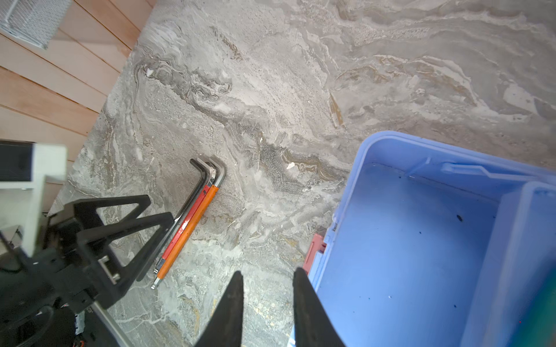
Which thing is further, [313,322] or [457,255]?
[457,255]

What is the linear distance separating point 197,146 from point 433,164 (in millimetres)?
319

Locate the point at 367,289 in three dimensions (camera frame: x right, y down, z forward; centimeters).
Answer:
(11.3, 12.2, 21.2)

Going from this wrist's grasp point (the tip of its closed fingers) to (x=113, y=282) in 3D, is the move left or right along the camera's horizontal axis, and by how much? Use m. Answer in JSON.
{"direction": "left", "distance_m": 0.133}

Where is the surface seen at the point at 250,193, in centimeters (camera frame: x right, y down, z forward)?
(-2.2, 3.2, 28.8)

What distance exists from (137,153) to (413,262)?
0.47 metres

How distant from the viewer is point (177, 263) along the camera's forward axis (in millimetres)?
302

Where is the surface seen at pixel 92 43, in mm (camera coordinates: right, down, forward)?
(-419, -292, 474)

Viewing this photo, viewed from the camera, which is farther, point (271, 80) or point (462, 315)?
point (271, 80)

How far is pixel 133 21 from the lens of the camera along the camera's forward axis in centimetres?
52.8

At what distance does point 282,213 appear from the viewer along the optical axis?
26.5 centimetres

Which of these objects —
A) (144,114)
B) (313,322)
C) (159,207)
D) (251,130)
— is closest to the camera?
(313,322)

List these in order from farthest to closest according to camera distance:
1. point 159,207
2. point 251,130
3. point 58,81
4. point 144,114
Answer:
1. point 58,81
2. point 144,114
3. point 159,207
4. point 251,130

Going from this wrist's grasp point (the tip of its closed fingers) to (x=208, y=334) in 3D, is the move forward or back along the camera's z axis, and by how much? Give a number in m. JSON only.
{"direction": "back", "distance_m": 0.034}

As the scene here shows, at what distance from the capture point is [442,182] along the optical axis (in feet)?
0.68

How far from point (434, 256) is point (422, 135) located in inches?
4.98

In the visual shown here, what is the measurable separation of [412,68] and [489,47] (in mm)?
76

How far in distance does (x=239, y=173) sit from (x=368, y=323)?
0.759 ft

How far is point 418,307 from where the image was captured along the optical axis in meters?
0.20

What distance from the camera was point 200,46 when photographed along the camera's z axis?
1.298 feet

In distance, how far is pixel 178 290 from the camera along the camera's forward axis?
29.2 cm

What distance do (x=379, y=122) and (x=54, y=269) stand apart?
35.7 centimetres

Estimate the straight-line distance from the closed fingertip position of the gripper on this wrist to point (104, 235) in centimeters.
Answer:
15.7

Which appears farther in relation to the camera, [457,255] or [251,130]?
[251,130]

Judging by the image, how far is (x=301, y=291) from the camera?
0.08 metres

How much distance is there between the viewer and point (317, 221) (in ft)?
0.81

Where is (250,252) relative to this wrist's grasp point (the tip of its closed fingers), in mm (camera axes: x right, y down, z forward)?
(-18, 56, 173)
